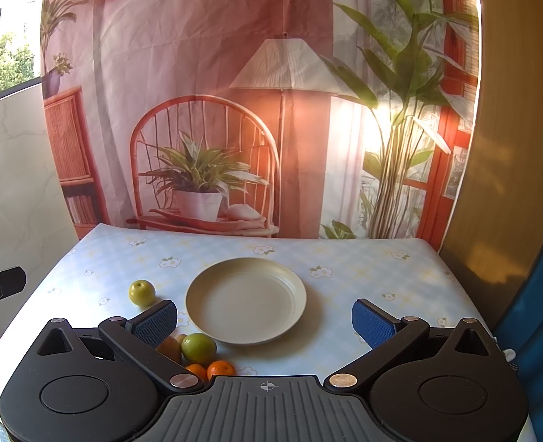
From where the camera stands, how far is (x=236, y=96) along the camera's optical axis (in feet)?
1.84

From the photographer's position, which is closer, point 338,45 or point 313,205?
point 338,45

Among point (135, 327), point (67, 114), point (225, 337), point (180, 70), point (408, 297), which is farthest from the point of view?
point (67, 114)

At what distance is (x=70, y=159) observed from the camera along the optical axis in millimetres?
652

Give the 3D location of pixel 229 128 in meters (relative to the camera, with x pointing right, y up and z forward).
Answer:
(-0.095, 0.215, 0.597)

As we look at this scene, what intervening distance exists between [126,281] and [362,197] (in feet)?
1.91

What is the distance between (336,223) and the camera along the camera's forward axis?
0.71m

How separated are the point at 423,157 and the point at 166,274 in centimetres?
64.8

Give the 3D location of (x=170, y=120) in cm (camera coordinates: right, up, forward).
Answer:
(-24.3, 24.5, 59.4)

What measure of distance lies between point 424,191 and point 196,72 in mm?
631

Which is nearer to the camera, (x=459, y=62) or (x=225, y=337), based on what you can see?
(x=225, y=337)

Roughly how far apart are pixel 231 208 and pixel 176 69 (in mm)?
378

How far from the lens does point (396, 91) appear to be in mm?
523

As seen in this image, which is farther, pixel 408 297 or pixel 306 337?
pixel 408 297

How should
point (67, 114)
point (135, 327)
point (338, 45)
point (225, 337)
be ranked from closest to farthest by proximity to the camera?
point (135, 327) < point (225, 337) < point (338, 45) < point (67, 114)

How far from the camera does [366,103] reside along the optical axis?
0.55 m

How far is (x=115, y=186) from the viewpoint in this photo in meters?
0.70

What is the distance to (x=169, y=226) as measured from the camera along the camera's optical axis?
750 millimetres

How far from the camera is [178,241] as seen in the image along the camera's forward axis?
0.60m

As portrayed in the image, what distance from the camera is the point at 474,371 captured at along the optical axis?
48mm

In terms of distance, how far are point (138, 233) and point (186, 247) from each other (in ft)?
0.54

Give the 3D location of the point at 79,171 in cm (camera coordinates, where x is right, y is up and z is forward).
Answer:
(-58.5, 16.2, 67.2)

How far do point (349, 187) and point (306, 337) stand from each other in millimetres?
407
